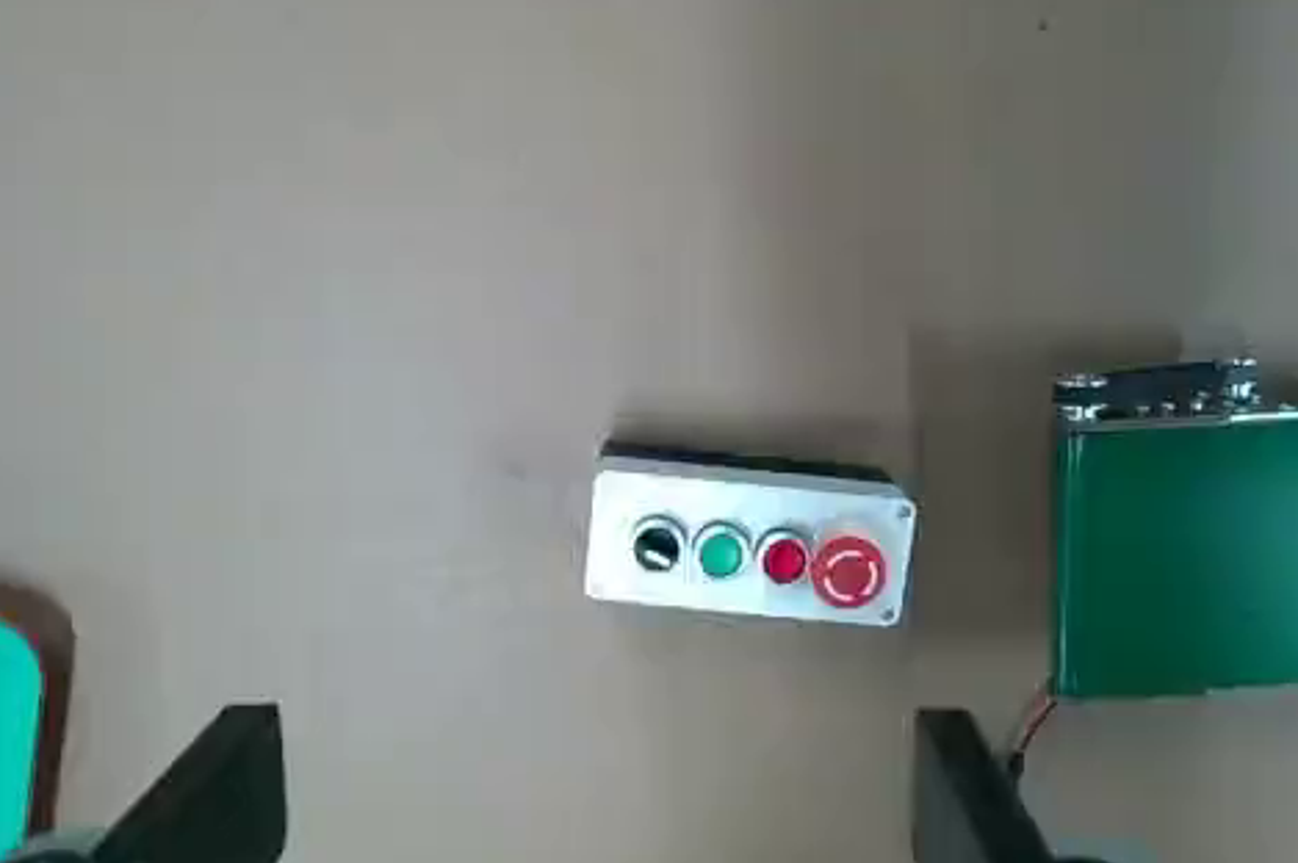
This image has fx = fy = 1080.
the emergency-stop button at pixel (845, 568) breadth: 0.037m
